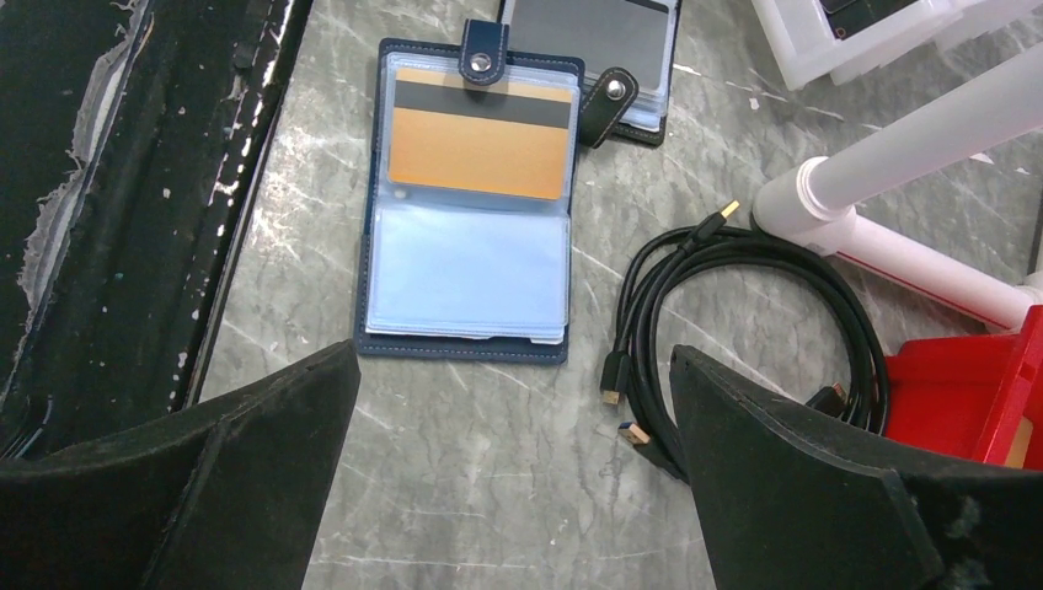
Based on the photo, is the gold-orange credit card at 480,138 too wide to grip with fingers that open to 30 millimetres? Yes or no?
yes
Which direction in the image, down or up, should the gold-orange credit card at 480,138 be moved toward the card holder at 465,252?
down
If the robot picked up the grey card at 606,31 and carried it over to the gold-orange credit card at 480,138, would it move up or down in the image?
down
